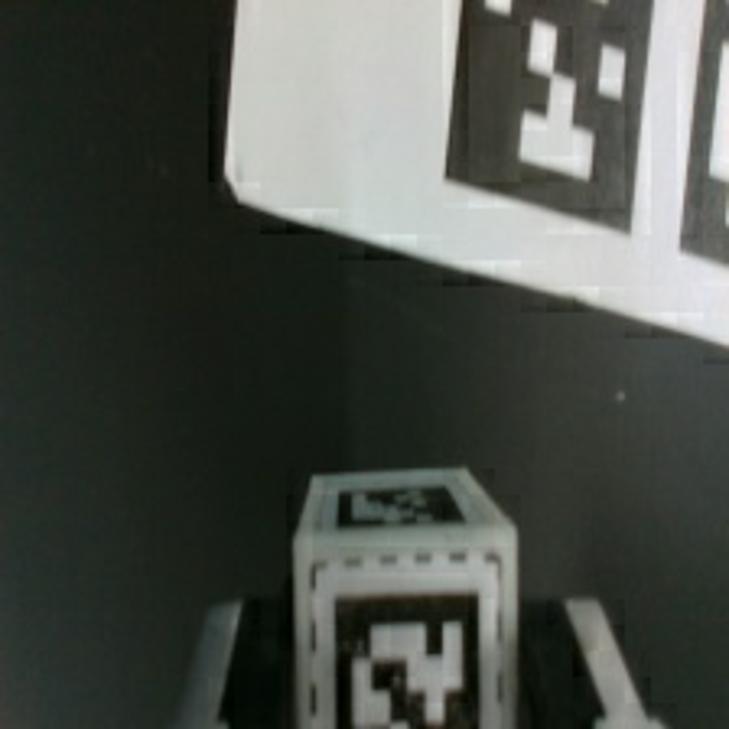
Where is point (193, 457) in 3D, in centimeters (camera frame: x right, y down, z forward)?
(-4.3, 1.4, 12.7)

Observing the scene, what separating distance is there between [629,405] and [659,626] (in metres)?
0.035

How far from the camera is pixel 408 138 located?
0.416 ft

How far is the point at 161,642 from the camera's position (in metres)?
0.129

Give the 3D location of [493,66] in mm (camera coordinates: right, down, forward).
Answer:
(30, -41, 127)

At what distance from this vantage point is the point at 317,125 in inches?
4.92

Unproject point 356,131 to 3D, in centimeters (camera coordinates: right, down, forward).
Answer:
(-0.3, -3.1, 12.6)

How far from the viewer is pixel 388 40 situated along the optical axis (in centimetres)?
12.5

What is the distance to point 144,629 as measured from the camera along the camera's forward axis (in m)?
0.128

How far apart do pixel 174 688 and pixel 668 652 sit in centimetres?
13.0

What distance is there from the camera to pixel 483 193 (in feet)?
0.423

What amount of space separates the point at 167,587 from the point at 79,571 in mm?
21

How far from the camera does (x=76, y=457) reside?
0.125 metres

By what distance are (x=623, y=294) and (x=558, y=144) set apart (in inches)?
1.10

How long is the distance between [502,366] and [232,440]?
0.069m

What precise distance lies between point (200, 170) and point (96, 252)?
1.05 inches

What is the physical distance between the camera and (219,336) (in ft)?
0.413

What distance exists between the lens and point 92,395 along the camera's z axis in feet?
0.408
